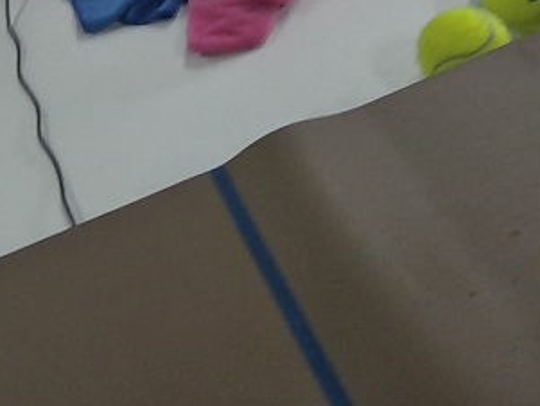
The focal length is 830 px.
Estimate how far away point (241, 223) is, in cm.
46.5
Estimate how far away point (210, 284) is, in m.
0.44
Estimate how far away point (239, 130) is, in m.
0.63
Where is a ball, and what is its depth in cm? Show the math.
Pixel: (463, 33)
Edge pixels: (418, 52), (497, 18)
Span in pixels = √((497 - 418)² + (52 - 18)²) = 86 px
Real span ≈ 5.6 cm
Depth = focal length · real span / span in pixels = 830 · 5.6 / 86 = 54.0 cm
